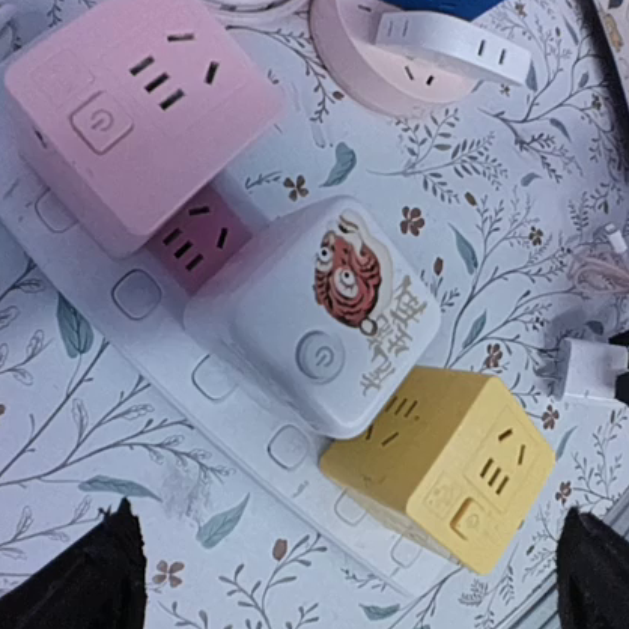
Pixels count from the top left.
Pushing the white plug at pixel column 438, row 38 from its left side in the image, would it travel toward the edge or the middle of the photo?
The edge
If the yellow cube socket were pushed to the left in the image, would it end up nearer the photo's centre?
Yes
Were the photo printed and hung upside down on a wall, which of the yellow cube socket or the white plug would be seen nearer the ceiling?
The yellow cube socket
